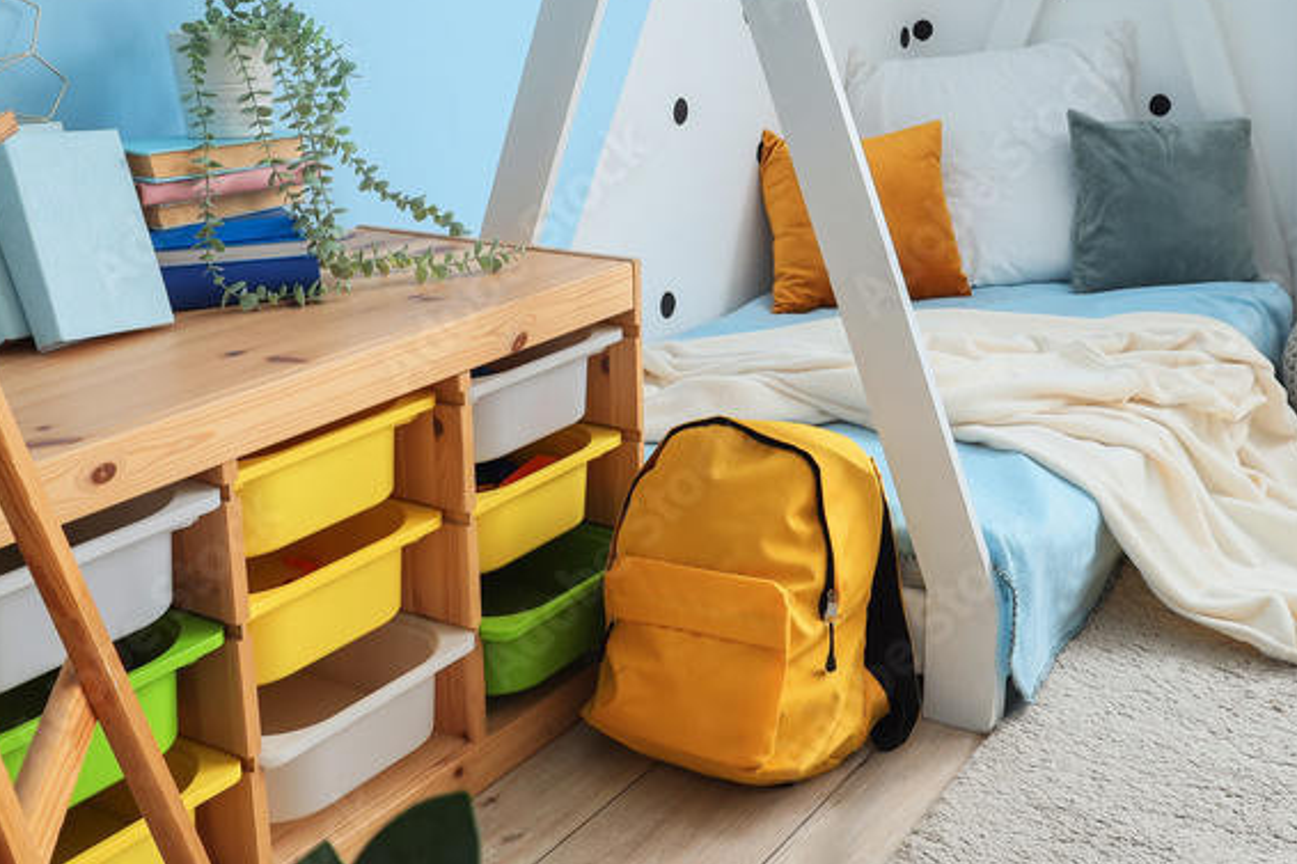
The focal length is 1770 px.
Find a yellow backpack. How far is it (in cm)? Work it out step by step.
Position in the image: (755, 606)
Endpoints: (755, 422), (755, 780)
Size in the image = 780 − 422 = 358 px
Physical size ≈ 39.9 cm
Depth = focal length × physical size ÷ size in the image = 1770 × 39.9 ÷ 358 = 197.3 cm
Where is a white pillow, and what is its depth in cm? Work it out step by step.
Position in the image: (1004, 138)
Endpoints: (977, 53), (1050, 278)
Size in the image = √((1050 − 977)² + (278 − 53)²) = 237 px
Physical size ≈ 43.9 cm
Depth = focal length × physical size ÷ size in the image = 1770 × 43.9 ÷ 237 = 327.9 cm
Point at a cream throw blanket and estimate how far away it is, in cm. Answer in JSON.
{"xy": [1098, 434], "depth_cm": 240.7}
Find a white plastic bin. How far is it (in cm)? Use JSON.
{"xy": [108, 574], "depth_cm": 155.4}
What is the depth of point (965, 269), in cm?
323.3
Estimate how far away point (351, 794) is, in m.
1.89
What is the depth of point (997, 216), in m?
3.25
